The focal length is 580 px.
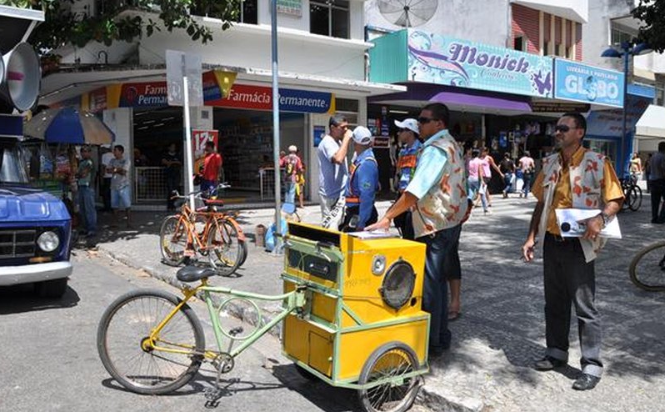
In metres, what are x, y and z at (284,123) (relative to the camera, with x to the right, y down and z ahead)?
(-1.51, -2.58, 18.07)

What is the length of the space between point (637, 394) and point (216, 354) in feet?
9.32

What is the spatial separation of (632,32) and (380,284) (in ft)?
112

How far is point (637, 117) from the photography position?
1086 inches

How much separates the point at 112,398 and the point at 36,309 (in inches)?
107

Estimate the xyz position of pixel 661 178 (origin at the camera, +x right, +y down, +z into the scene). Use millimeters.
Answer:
(7335, -605, 12886)

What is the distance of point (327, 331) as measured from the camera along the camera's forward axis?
364 cm

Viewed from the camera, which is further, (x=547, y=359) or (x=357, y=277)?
(x=547, y=359)

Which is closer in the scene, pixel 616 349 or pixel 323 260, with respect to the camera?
pixel 323 260

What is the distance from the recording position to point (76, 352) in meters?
4.80

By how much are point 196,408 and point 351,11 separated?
1548cm

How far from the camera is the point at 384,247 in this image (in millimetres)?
3729

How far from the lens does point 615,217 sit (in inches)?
163

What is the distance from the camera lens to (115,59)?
14463 mm

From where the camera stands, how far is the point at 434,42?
17.0m

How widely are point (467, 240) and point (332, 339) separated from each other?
7.13 meters

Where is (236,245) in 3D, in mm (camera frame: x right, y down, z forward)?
(-1307, 537, 7803)

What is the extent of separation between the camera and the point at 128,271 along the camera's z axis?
336 inches

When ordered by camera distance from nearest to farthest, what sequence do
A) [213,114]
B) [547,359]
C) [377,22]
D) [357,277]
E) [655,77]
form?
1. [357,277]
2. [547,359]
3. [213,114]
4. [377,22]
5. [655,77]

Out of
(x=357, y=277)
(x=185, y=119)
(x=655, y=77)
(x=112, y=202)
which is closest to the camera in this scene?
(x=357, y=277)

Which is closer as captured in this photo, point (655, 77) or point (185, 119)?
point (185, 119)

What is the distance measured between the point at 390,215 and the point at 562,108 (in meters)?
21.0

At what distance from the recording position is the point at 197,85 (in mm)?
8756
